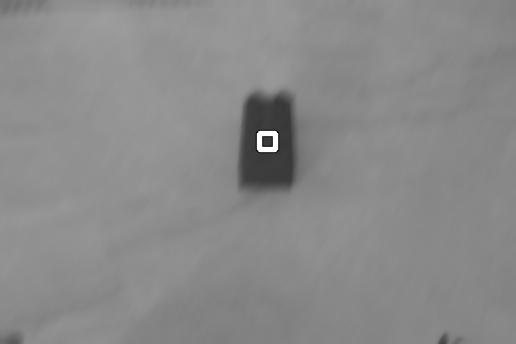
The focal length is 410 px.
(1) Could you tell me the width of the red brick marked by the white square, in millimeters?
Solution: 31 mm
